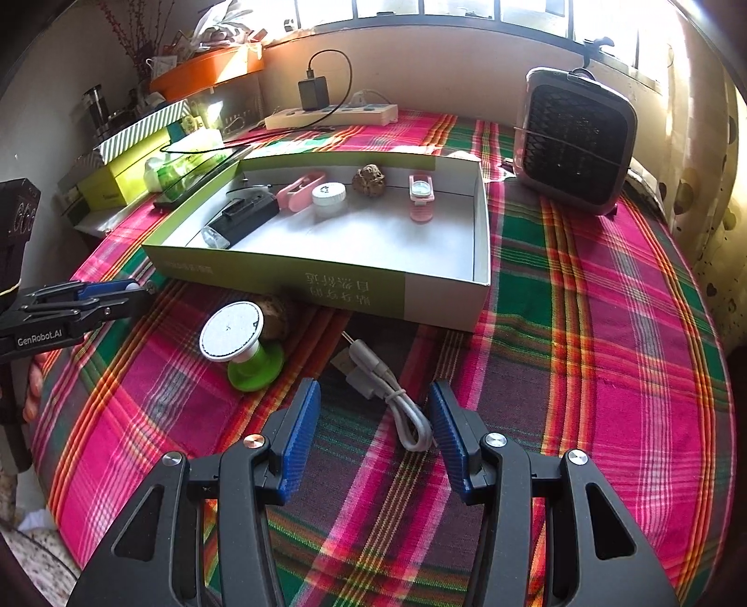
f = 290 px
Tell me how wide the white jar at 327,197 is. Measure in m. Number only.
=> 0.026
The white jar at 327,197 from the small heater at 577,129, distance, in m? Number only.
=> 0.226
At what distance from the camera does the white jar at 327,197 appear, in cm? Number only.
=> 20.4
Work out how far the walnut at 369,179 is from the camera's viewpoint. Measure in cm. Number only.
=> 21.1
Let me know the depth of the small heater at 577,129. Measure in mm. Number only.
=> 161
